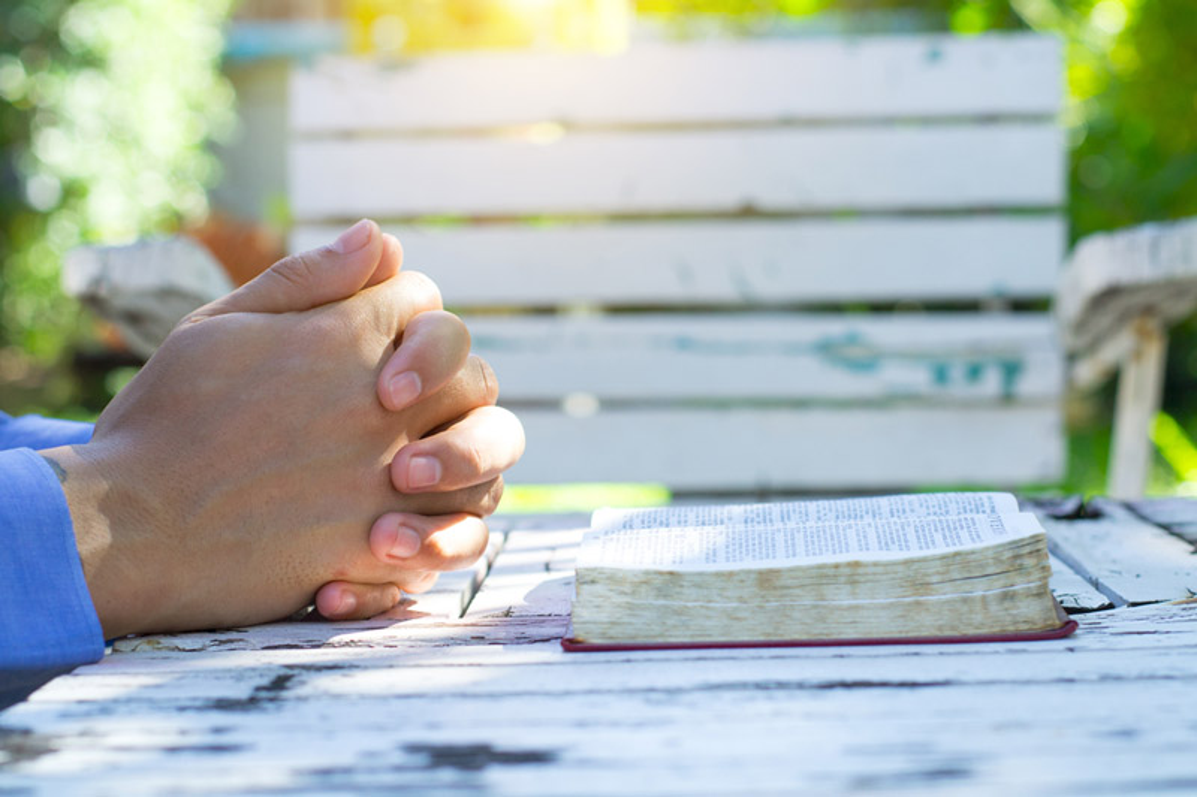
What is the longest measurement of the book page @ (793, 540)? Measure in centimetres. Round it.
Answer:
Approx. 15 cm
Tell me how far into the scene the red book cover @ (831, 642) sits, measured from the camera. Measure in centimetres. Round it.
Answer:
Approx. 53 cm
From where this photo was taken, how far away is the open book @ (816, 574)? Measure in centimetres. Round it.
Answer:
Approx. 53 cm
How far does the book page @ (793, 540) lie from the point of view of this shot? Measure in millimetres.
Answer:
Approx. 552 mm
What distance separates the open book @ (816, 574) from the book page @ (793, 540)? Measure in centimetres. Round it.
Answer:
Approx. 2 cm
